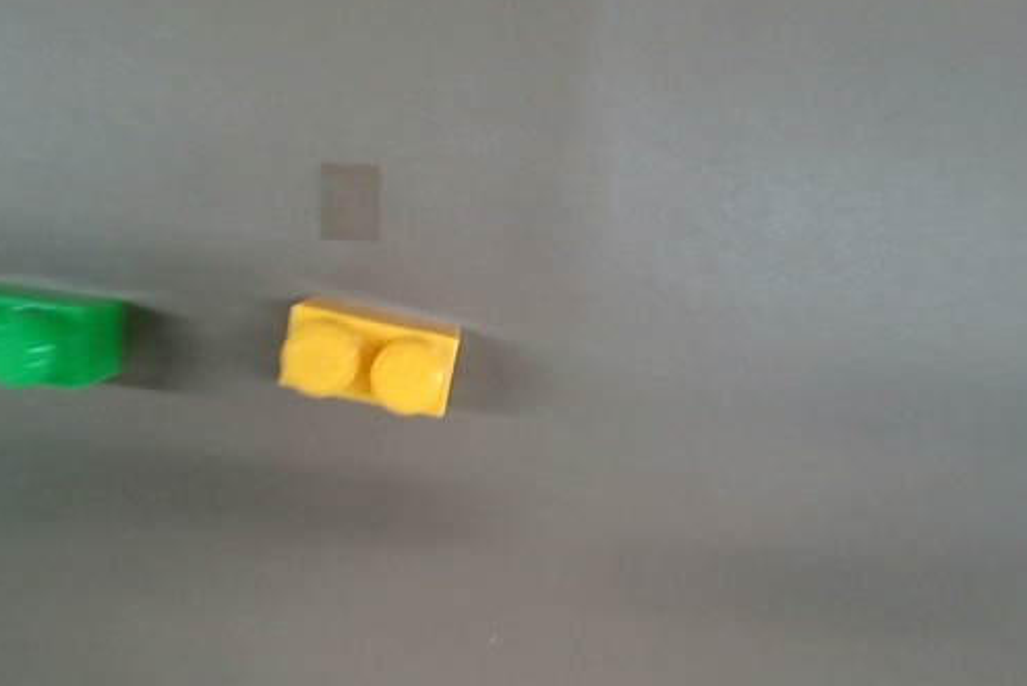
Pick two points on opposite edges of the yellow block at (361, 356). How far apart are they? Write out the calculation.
True size ≈ 6.0 cm
Opposite edges: (286, 340), (452, 376)
Size in the image = √((452 − 286)² + (376 − 340)²) = 170 px
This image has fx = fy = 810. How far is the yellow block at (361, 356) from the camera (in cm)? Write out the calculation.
Distance from the camera = focal length × true size ÷ size in the image = 810 × 6.0 ÷ 170 = 28.6 cm
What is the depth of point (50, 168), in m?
0.305
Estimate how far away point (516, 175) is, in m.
0.322
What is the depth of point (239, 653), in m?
0.358
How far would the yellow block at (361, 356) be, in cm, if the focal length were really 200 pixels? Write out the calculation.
Distance from the camera = focal length × true size ÷ size in the image = 200 × 6.0 ÷ 170 = 7.1 cm
